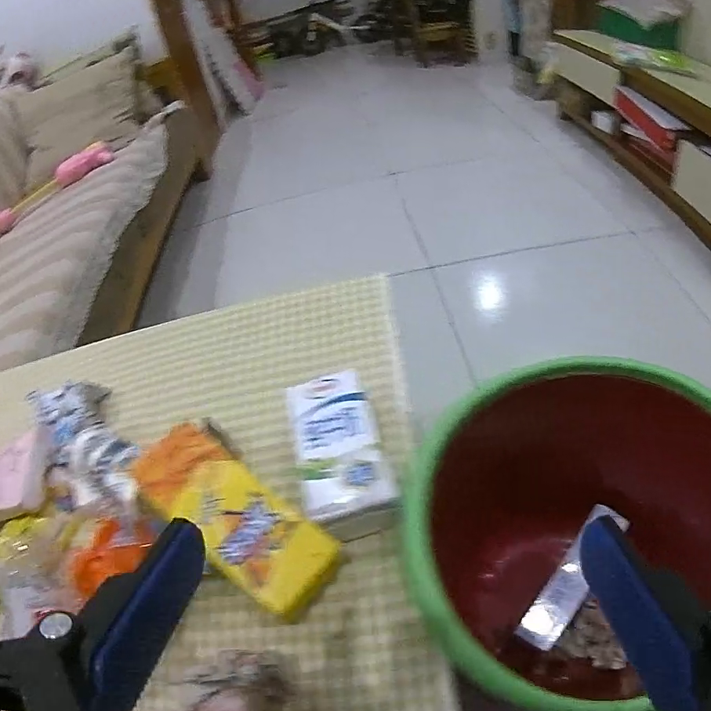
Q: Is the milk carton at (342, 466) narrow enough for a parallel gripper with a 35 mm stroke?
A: No.
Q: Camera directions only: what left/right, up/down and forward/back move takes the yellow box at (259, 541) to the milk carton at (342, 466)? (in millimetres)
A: 44 mm to the right, 39 mm up, 33 mm forward.
